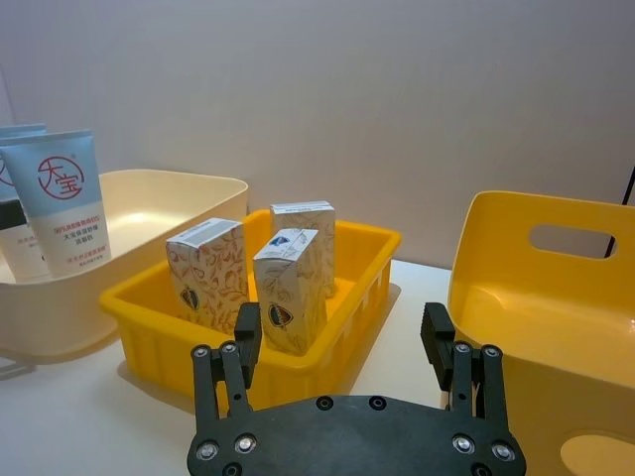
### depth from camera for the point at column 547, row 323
15.6 inches

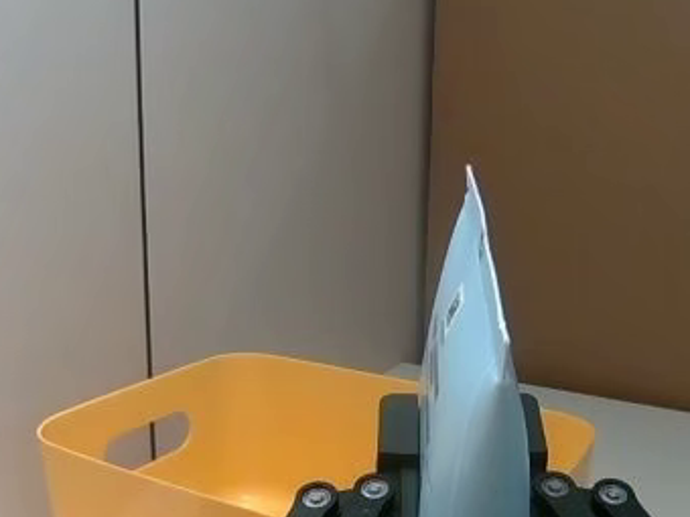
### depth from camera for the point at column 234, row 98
25.8 inches

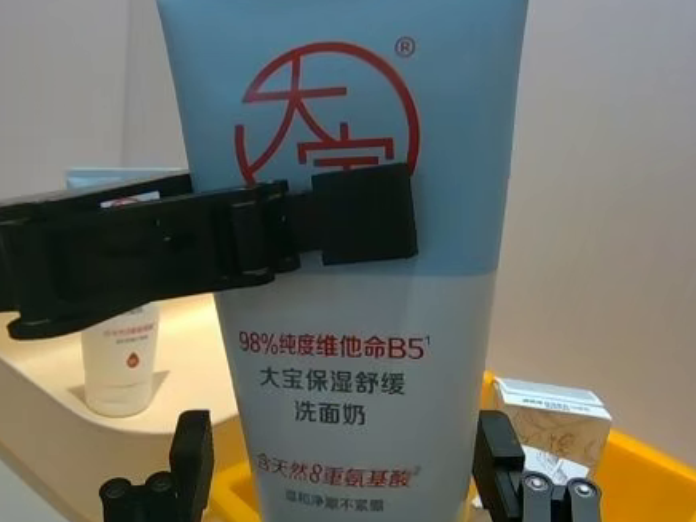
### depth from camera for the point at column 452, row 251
5.0 inches

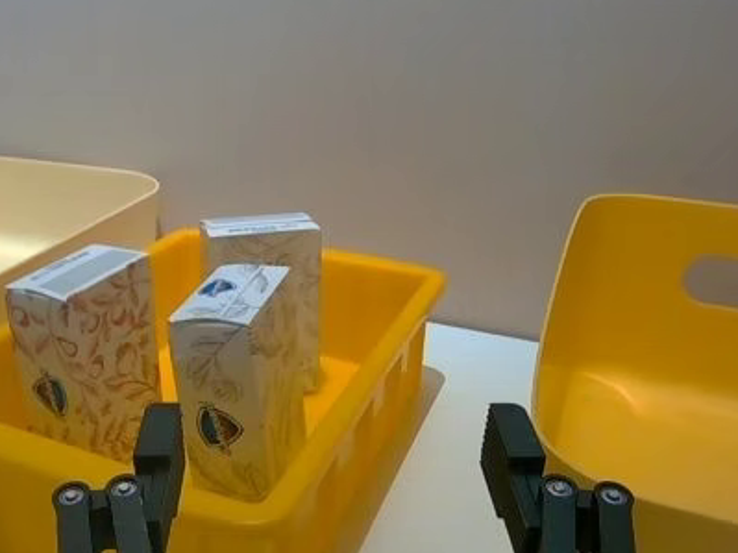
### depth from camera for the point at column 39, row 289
11.6 inches

